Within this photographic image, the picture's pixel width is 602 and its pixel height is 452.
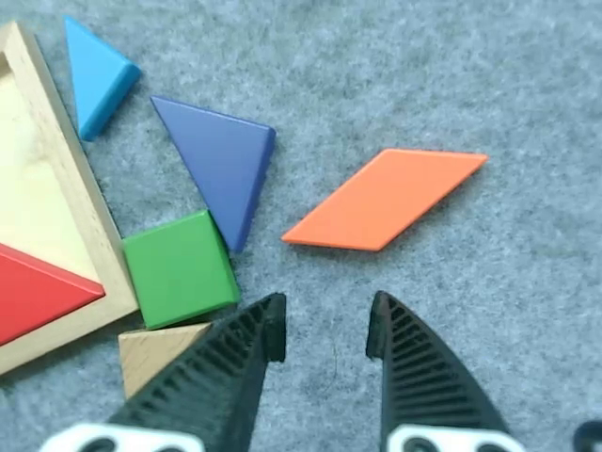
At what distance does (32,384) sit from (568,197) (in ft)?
0.72

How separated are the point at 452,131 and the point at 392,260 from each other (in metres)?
0.05

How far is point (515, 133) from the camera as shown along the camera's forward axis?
155mm

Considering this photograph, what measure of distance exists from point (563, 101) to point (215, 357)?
14.6cm

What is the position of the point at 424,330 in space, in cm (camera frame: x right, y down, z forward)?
(2.9, 2.7, 10.9)

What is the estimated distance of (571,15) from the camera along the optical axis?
0.15 meters

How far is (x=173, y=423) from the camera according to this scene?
7.9 cm

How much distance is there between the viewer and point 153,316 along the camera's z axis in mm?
159

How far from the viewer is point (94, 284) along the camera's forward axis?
16.4 cm

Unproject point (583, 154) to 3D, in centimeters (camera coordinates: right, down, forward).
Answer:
(9.7, -2.6, 15.2)

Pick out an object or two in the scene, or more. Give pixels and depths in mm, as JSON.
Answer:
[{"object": "tan triangle", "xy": [155, 353], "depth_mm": 158}, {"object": "green square", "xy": [180, 268], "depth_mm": 158}, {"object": "purple triangle", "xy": [221, 160], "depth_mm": 158}, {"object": "orange parallelogram", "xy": [386, 198], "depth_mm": 152}, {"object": "light blue triangle", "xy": [95, 76], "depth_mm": 163}]

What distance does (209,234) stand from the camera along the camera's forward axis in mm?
157

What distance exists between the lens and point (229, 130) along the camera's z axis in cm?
15.8

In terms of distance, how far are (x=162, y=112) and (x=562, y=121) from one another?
0.481 ft

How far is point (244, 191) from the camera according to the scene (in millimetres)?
157
